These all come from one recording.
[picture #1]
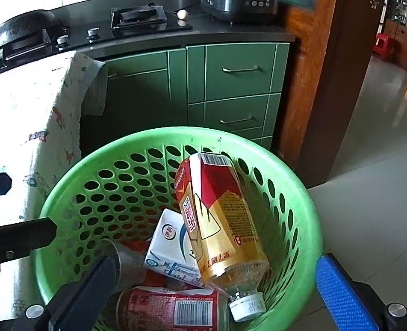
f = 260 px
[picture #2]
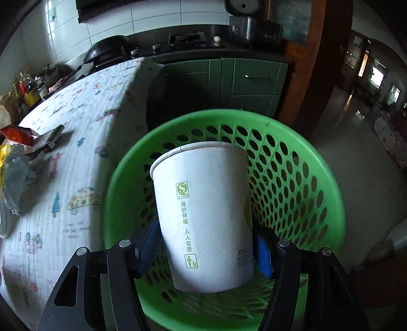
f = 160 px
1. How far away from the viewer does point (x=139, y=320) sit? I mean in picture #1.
22.1 cm
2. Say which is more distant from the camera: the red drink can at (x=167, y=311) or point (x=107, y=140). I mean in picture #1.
Point (x=107, y=140)
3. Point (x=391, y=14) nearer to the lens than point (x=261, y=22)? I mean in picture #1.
No
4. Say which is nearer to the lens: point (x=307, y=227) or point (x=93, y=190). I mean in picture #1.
Point (x=307, y=227)
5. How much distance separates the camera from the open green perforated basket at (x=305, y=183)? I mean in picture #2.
19.2 cm
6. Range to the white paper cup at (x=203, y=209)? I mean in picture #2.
7.8 cm
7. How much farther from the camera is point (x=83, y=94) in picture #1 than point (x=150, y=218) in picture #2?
37.1 cm
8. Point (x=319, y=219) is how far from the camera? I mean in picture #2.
15.5 cm
